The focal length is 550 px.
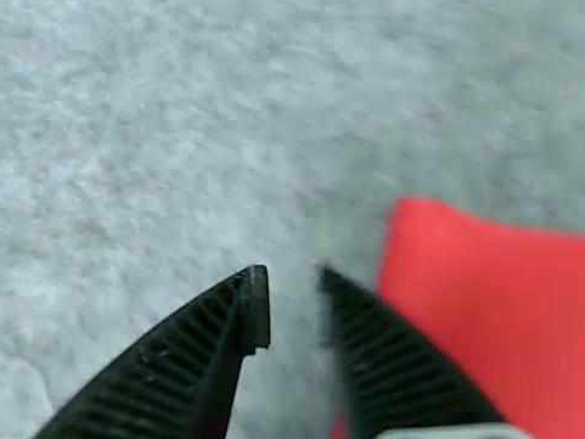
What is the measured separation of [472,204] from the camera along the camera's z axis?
16.1 cm

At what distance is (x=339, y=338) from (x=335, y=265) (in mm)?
59

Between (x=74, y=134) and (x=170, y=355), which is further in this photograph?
(x=74, y=134)

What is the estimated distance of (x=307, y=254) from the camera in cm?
16.2

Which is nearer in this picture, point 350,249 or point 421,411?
point 421,411

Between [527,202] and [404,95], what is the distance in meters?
0.048

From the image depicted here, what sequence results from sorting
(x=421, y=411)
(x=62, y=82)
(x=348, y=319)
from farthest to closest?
(x=62, y=82), (x=348, y=319), (x=421, y=411)

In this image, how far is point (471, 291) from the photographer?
162 mm

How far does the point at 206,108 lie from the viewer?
15.1 cm

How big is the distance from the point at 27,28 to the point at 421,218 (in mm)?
118

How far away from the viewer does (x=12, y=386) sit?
15.5 centimetres

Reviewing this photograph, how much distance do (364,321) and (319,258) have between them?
2.12 inches

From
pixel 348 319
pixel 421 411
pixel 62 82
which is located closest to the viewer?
pixel 421 411

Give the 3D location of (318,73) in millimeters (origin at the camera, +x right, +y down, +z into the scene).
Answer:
(7, -40, 151)

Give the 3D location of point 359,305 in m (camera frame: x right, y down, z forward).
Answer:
(0.014, 0.018, 0.115)

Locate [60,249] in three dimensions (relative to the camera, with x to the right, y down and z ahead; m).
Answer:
(-0.064, 0.008, 0.154)

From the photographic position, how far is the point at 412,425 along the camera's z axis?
8.3cm

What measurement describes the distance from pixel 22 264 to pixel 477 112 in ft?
0.434

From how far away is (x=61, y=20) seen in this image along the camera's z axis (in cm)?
14.2

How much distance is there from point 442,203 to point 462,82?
0.034m

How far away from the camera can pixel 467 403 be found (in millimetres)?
88

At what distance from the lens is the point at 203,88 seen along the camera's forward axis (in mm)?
150

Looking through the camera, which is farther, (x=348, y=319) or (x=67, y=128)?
(x=67, y=128)
